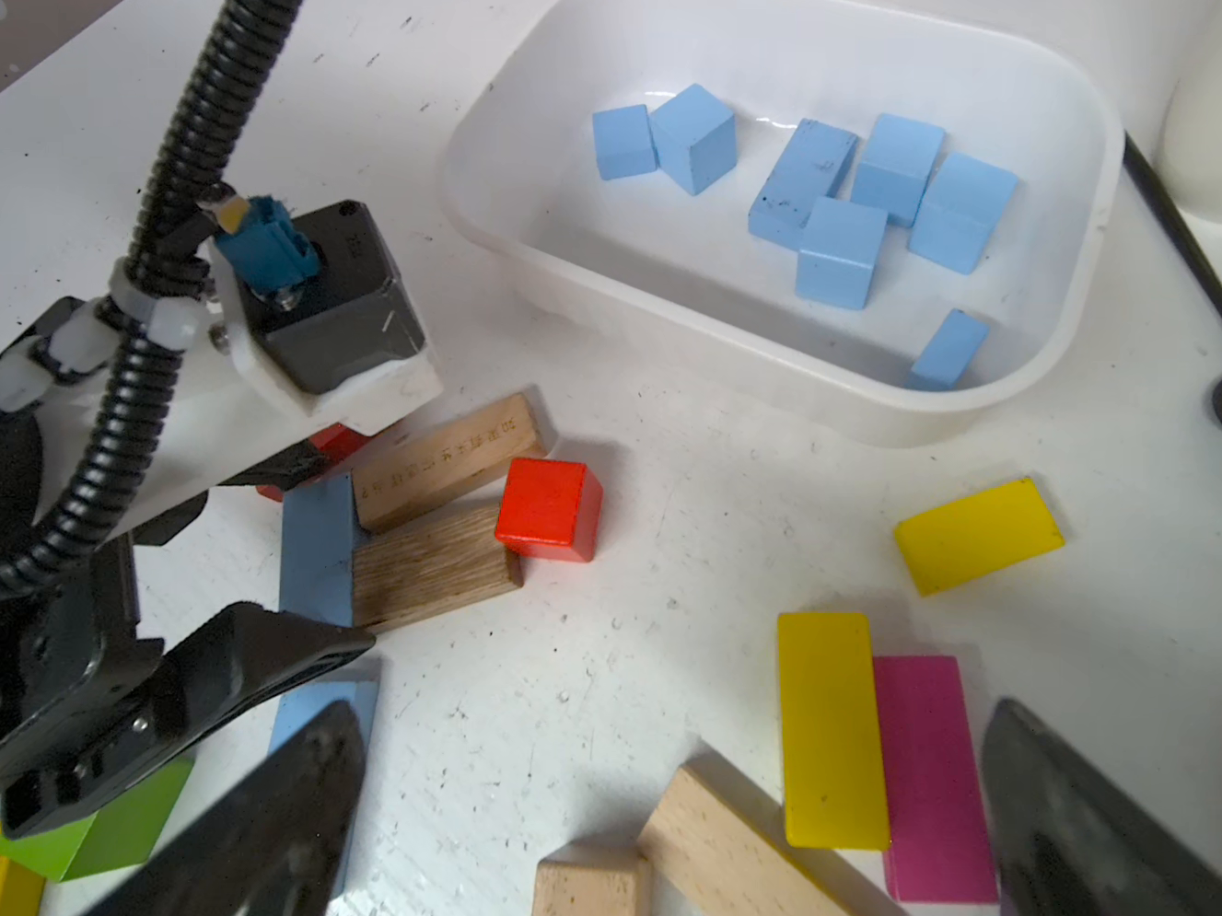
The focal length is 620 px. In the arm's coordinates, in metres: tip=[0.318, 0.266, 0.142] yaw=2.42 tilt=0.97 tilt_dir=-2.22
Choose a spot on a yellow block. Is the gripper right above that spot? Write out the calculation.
Yellow block: at (832, 732)
Where the gripper would land: (713, 741)
Gap right in the image ≈ 0.036 m
Gap up in the image ≈ 0.003 m
Image right, in the arm's axes = (cos(yaw), sin(yaw)) = (cos(2.42), sin(2.42)) = (-0.751, 0.661)
Image up, in the arm's axes = (-sin(yaw), cos(yaw)) = (-0.661, -0.751)
Move = gap right · image right + gap up · image up = 0.036 · (-0.751, 0.661) + 0.003 · (-0.661, -0.751) = (-0.029, 0.022) m
New position = tip + move = (0.318, 0.266) + (-0.029, 0.022) = (0.289, 0.288) m
Length of the move = √((-0.029)² + 0.022²) = 0.036 m
Lined up (within 0.02 m)? 0.036 ≥ 0.02, so no
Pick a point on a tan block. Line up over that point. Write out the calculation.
Tan block: at (732, 855)
Where the gripper would land: (713, 741)
Gap right in the image ≈ 0.005 m
Gap up in the image ≈ -0.027 m
Image right, in the arm's axes = (cos(yaw), sin(yaw)) = (cos(2.42), sin(2.42)) = (-0.751, 0.661)
Image up, in the arm's axes = (-sin(yaw), cos(yaw)) = (-0.661, -0.751)
Move = gap right · image right + gap up · image up = 0.005 · (-0.751, 0.661) + (-0.027) · (-0.661, -0.751) = (0.014, 0.024) m
New position = tip + move = (0.318, 0.266) + (0.014, 0.024) = (0.332, 0.290) m
Length of the move = √(0.014² + 0.024²) = 0.028 m
Lined up before the move (within 0.02 m)? 0.028 ≥ 0.02, so no
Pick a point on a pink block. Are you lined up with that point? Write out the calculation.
Pink block: at (933, 779)
Where the gripper would land: (713, 741)
Gap right in the image ≈ 0.066 m
Gap up in the image ≈ -0.008 m
Image right, in the arm's axes = (cos(yaw), sin(yaw)) = (cos(2.42), sin(2.42)) = (-0.751, 0.661)
Image up, in the arm's axes = (-sin(yaw), cos(yaw)) = (-0.661, -0.751)
Move = gap right · image right + gap up · image up = 0.066 · (-0.751, 0.661) + (-0.008) · (-0.661, -0.751) = (-0.044, 0.050) m
New position = tip + move = (0.318, 0.266) + (-0.044, 0.050) = (0.274, 0.316) m
Length of the move = √((-0.044)² + 0.050²) = 0.067 m
Lined up (within 0.02 m)? 0.067 ≥ 0.02, so no
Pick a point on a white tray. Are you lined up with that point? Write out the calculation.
White tray: at (636, 254)
Where the gripper would land: (713, 741)
Gap right in the image ≈ -0.033 m
Gap up in the image ≈ 0.193 m
Image right, in the arm's axes = (cos(yaw), sin(yaw)) = (cos(2.42), sin(2.42)) = (-0.751, 0.661)
Image up, in the arm's axes = (-sin(yaw), cos(yaw)) = (-0.661, -0.751)
Move = gap right · image right + gap up · image up = -0.033 · (-0.751, 0.661) + 0.193 · (-0.661, -0.751) = (-0.103, -0.167) m
New position = tip + move = (0.318, 0.266) + (-0.103, -0.167) = (0.215, 0.099) m
Length of the move = √((-0.103)² + (-0.167)²) = 0.196 m
Lined up (within 0.02 m)? 0.196 ≥ 0.02, so no
